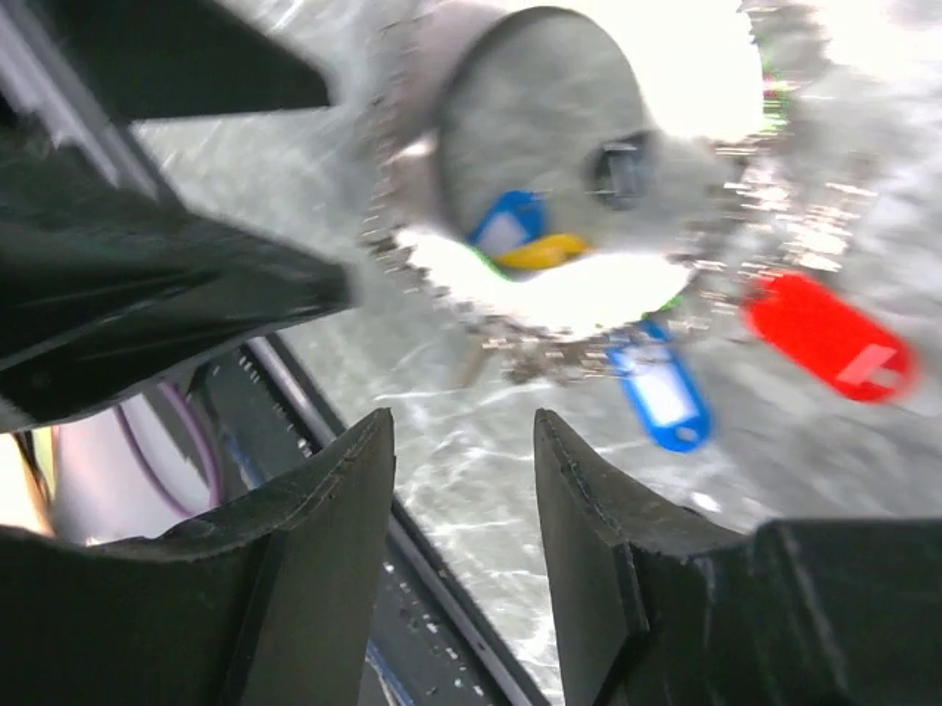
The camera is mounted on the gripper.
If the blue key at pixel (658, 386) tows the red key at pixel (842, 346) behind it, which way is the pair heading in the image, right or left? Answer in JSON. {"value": "left"}
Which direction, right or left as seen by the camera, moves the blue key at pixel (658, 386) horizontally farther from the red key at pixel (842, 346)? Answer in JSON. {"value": "left"}
